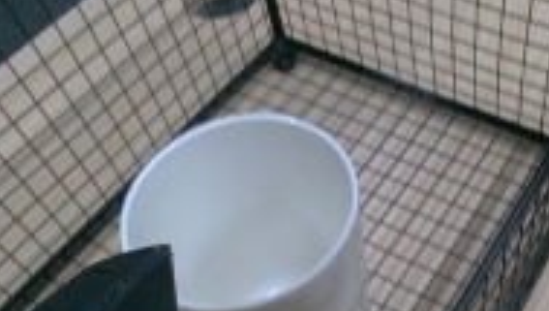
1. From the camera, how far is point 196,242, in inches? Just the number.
9.3
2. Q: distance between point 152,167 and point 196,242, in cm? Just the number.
3.9
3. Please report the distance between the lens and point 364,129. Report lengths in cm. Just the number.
35.1
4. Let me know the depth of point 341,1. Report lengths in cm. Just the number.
43.0
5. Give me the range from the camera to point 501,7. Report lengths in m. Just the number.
0.399
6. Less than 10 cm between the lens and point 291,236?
nope
